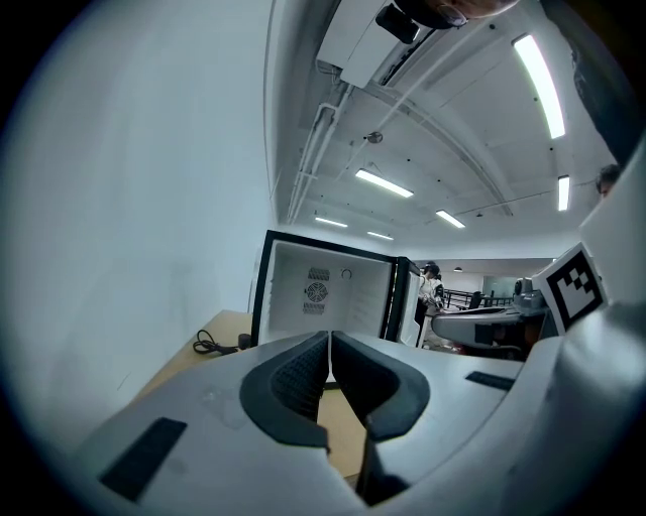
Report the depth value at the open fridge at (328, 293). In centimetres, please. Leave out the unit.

61.7

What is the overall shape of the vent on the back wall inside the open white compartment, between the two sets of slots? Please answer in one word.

Round

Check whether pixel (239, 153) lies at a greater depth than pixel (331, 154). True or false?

false

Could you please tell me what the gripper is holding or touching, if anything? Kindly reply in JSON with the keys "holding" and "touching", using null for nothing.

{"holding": null, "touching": null}

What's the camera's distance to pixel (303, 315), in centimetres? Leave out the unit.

58.8

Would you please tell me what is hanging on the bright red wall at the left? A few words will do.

The wall is white, with nothing hanging.

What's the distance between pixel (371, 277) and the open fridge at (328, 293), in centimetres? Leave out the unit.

19.0

